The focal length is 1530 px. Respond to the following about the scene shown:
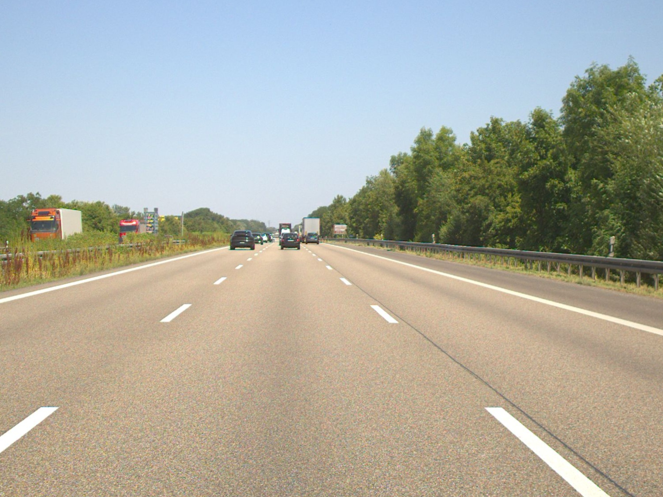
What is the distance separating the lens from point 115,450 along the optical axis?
1070 centimetres

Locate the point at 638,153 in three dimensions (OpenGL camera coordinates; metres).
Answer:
(10.79, 3.30, -53.78)

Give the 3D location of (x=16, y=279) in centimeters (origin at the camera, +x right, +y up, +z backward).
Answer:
(-805, -77, -3890)

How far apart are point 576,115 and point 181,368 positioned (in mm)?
48529

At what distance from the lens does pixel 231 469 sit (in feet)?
32.4

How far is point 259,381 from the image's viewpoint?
612 inches

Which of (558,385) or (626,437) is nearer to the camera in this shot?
(626,437)

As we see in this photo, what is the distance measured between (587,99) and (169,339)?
37631 mm

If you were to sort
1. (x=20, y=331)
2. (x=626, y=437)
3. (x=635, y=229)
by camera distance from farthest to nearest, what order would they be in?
(x=635, y=229)
(x=20, y=331)
(x=626, y=437)

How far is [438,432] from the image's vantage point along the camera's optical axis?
38.8 feet

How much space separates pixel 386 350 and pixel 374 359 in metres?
1.29

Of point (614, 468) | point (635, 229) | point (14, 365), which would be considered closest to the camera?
point (614, 468)

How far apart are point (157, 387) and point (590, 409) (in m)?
4.28

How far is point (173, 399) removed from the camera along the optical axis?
13956mm

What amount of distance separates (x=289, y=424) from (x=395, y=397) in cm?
223

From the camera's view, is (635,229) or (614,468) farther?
(635,229)

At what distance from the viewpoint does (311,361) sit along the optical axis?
18074mm

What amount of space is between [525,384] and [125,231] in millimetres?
61169

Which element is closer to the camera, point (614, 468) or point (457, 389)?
point (614, 468)

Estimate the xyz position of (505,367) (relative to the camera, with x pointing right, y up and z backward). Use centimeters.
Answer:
(199, -135, -1752)

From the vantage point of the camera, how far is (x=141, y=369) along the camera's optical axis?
16782 millimetres

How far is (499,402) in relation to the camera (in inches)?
546

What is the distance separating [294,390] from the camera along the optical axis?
48.3ft
